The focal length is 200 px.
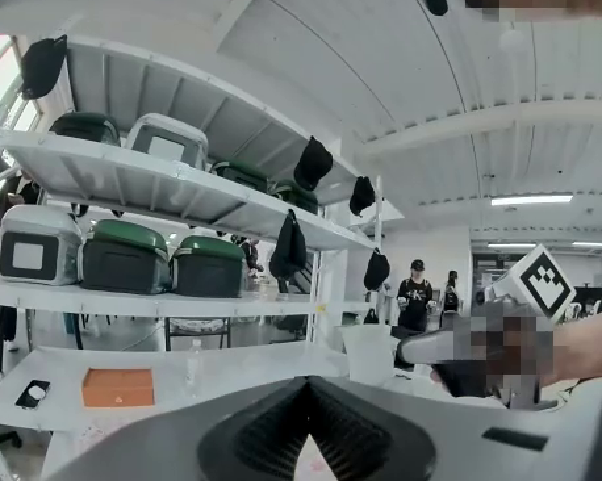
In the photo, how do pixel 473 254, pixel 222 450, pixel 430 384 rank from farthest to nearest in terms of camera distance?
pixel 473 254 → pixel 430 384 → pixel 222 450

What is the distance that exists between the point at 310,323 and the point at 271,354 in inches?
23.58

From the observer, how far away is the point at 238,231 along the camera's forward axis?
1.323m

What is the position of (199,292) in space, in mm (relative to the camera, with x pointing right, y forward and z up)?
(-402, 708, -194)

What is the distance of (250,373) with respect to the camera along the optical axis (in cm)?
83.9

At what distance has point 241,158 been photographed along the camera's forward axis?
1233 millimetres

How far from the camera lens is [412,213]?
371.5 centimetres

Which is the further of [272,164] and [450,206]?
[450,206]

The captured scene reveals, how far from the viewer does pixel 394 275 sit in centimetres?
449.9

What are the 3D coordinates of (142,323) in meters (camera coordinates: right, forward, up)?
(-2.528, 2.454, -1.219)

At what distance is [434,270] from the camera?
13.048 feet

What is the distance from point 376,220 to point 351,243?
1.119ft

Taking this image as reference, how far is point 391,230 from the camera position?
484.2 cm

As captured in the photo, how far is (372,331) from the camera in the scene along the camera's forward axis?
1157mm

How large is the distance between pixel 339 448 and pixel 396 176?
3409 millimetres

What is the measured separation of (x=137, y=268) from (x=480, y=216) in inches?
200.33

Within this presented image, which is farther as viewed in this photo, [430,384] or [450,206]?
[450,206]

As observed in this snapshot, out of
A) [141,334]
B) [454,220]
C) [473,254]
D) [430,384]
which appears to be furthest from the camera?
[473,254]

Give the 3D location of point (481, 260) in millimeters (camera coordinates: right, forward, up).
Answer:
(5133, 4450, -373)

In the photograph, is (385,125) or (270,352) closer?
(270,352)

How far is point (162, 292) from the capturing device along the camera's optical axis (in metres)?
0.645

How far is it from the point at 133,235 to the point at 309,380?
29.22 inches

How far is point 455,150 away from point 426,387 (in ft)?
8.574
